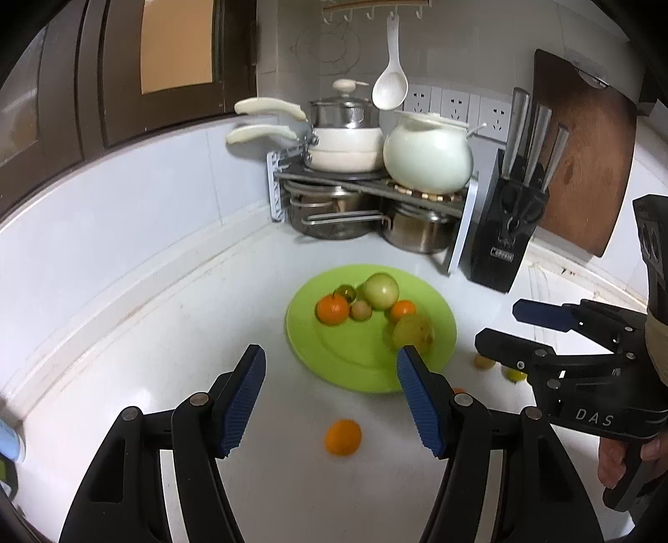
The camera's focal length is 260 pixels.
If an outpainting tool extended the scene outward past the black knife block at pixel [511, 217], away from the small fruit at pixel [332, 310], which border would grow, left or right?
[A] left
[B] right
B
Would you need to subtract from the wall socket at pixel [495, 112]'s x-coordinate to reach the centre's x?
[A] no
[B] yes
B
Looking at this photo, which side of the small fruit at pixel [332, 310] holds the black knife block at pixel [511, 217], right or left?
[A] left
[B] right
B
